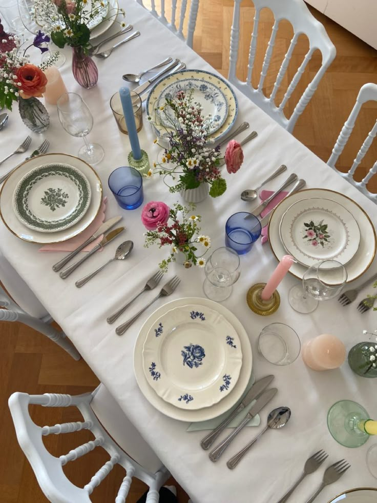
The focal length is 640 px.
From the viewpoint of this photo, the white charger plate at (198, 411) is 134.0 cm away.
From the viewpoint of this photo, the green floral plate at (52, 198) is 156.1 cm away.
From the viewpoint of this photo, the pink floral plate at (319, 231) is 149.4 cm away.
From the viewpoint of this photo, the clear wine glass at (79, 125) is 157.5 cm away.
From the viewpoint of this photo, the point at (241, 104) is 166.7 cm away.
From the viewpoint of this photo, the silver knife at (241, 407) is 135.2 cm away.
